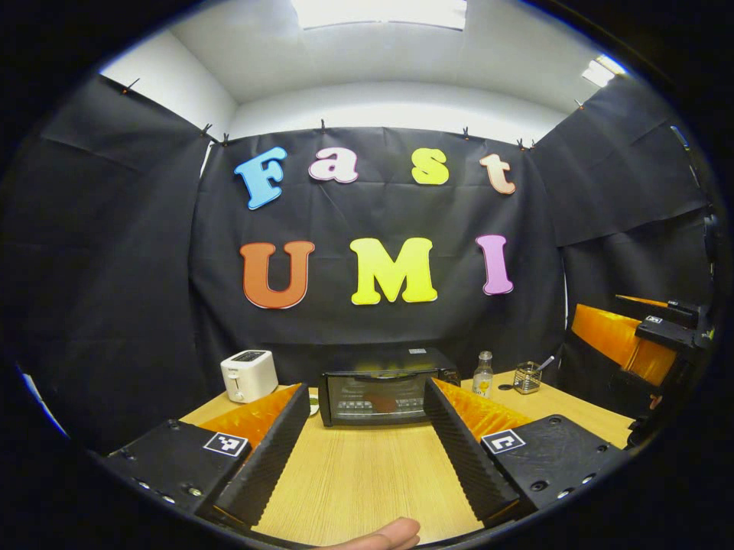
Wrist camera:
camera-to-white toaster at pixel column 248, row 374 distance: 60.7 centimetres
the black electric oven at pixel column 378, row 397 / the small bottle at pixel column 483, row 374 distance: 29.9 centimetres
more distant of the point at column 274, row 221 / the black electric oven at pixel column 378, row 397: The point at column 274, row 221
extra camera distance the point at column 287, row 352 compared to the small bottle at pixel column 483, row 374: 32.1 centimetres
